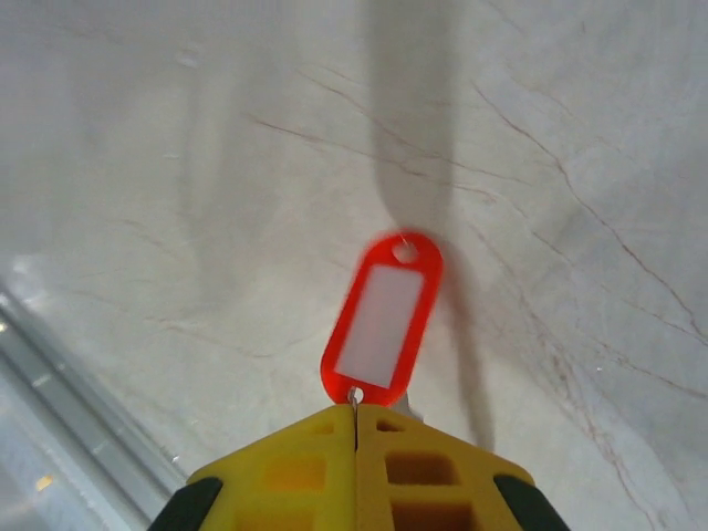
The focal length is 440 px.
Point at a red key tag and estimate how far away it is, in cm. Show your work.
Location: (383, 321)
Edges: (359, 387), (411, 231)
Apparent span = sqrt((411 - 359)^2 + (387 - 231)^2) = 164 px
True span: about 4.4 cm
Depth = focal length * true span / apparent span = 440 * 4.4 / 164 = 11.8 cm
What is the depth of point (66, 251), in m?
0.20
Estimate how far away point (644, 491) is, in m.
0.10
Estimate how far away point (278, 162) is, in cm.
13.5
